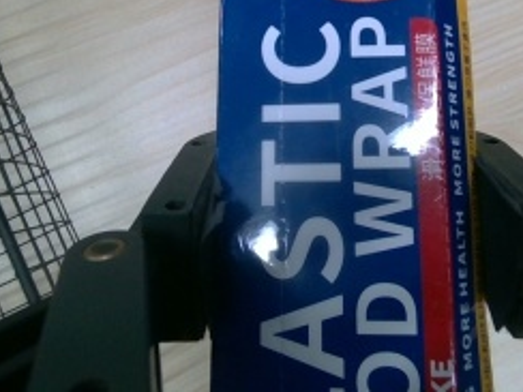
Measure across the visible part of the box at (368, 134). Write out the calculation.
True size ≈ 4.6 cm
Edge pixels: (219, 134), (472, 134)
Size in pixels = 472 - 219 = 253 px
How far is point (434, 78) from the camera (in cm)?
8.4
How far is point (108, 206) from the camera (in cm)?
25.8
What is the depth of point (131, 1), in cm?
26.8
